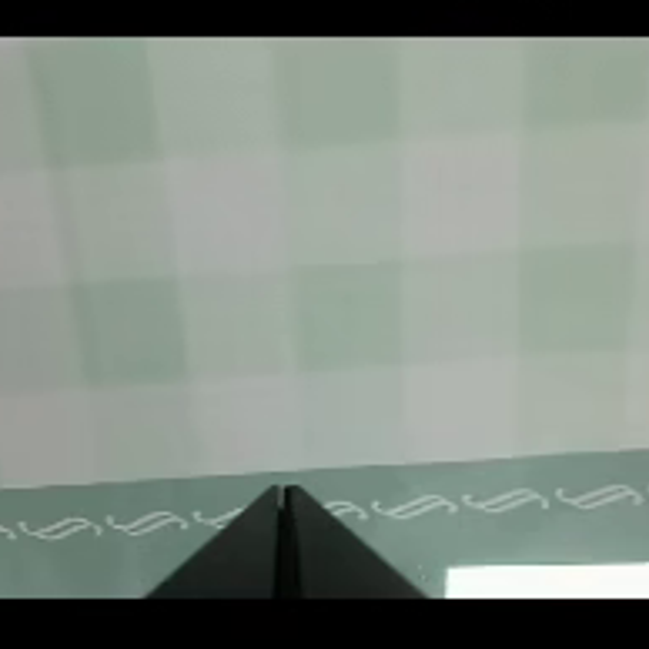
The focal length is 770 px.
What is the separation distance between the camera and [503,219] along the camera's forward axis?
11.01 inches

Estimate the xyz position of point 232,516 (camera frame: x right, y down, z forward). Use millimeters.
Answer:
(-38, 79, 310)

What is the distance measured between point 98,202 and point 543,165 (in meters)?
0.156

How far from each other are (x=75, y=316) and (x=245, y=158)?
0.086m

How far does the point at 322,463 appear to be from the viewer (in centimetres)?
30.5

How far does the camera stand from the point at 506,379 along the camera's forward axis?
11.74 inches

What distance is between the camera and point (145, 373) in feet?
0.951

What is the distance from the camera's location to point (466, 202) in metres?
0.277

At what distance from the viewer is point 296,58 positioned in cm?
26.0

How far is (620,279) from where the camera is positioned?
0.946 feet

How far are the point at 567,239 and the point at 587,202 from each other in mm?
14

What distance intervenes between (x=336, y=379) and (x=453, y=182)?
0.084m

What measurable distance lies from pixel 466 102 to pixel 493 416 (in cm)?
11.8

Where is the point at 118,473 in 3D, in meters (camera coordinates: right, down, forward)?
(-0.083, 0.060, 0.302)

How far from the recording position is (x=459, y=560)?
0.322 m

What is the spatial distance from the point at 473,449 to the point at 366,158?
0.399ft

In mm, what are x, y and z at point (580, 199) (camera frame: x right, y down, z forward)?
(90, -44, 279)

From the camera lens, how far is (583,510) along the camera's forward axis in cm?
31.7
